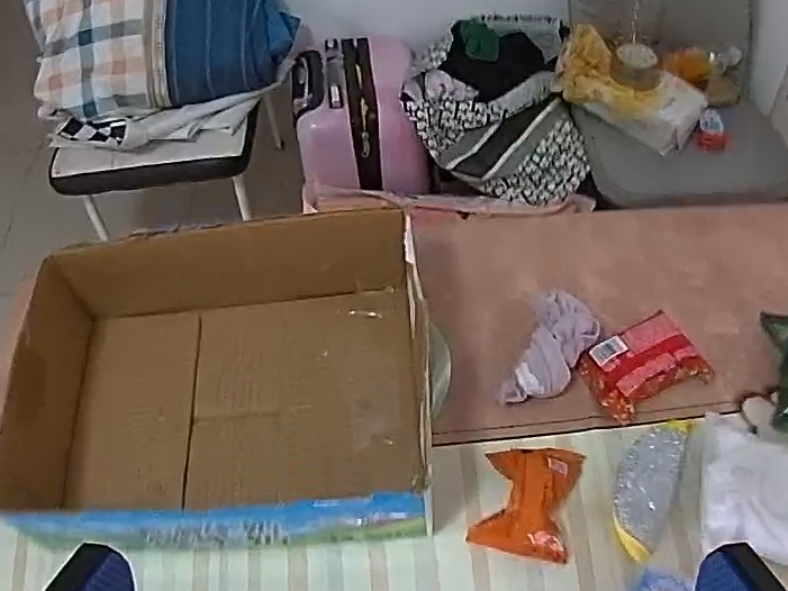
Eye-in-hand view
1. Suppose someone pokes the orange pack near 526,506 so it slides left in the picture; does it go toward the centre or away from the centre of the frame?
toward the centre
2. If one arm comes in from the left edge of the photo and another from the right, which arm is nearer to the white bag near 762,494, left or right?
right
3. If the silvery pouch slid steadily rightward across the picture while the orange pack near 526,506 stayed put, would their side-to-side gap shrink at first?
no
